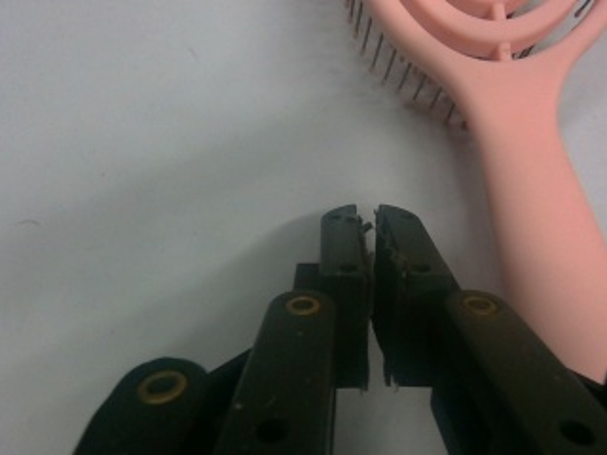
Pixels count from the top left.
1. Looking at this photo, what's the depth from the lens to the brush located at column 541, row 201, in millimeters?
86 mm
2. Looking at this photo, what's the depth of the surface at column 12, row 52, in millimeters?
136 mm
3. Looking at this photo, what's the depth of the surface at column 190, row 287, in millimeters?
112 mm
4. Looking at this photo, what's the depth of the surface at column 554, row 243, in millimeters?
82 mm
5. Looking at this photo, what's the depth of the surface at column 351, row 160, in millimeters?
118 mm
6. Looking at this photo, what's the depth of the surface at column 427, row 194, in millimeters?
114 mm
